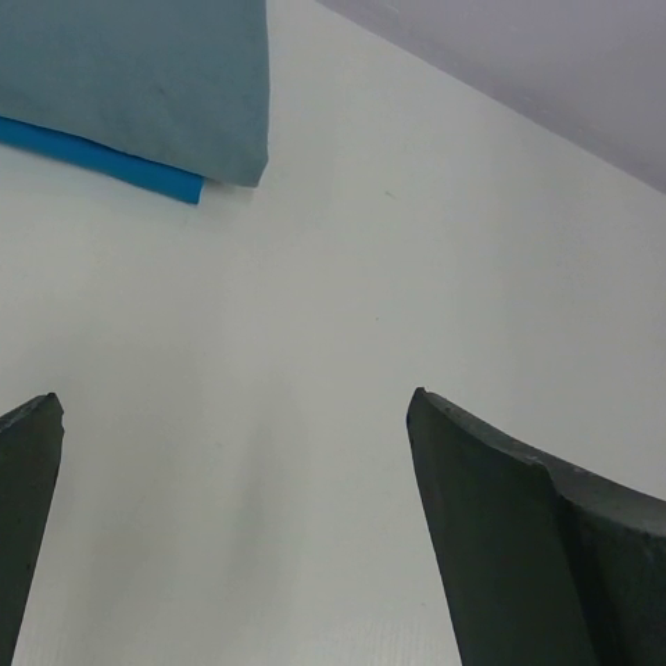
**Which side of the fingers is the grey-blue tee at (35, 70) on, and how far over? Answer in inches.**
left by 4.3in

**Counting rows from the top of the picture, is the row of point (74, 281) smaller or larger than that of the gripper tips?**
smaller

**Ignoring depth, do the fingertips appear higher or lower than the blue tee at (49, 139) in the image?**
lower

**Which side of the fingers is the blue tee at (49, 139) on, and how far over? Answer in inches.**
left by 4.4in

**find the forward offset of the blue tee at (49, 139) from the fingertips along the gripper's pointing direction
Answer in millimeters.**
approximately 230mm

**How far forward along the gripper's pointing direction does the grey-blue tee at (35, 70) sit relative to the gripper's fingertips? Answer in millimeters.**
approximately 237mm

